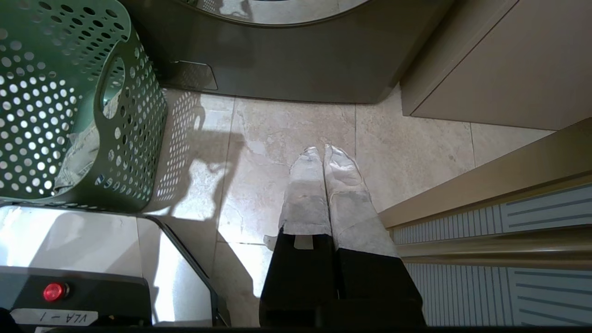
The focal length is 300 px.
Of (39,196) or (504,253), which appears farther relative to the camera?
(39,196)

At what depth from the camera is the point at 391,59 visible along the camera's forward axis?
0.632 metres

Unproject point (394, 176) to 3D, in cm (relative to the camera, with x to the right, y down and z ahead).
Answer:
(26.4, 3.1, 78.1)

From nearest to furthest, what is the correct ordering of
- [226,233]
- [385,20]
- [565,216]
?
[565,216] → [385,20] → [226,233]

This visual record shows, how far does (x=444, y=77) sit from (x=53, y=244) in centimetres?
79.9

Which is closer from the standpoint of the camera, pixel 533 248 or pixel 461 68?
pixel 533 248

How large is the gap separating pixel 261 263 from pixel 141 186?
0.319 meters

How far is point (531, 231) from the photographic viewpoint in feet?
0.899

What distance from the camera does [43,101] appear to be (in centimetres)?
64.7

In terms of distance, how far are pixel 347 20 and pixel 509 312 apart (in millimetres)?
486

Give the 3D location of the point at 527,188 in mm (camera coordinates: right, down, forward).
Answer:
(219, 23, 272)

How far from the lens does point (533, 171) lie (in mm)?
265

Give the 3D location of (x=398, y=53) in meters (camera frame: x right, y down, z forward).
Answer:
(0.216, -0.232, 0.613)

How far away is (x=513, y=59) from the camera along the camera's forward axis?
57.2 centimetres

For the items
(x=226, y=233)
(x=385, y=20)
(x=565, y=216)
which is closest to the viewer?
(x=565, y=216)

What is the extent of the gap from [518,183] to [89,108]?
899mm

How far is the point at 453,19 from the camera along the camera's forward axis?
0.567m

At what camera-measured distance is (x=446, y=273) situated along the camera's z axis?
1.362 feet

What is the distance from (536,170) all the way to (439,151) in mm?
579

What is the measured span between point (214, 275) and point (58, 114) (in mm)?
522

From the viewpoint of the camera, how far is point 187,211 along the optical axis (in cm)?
72.0

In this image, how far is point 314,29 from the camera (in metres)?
0.549
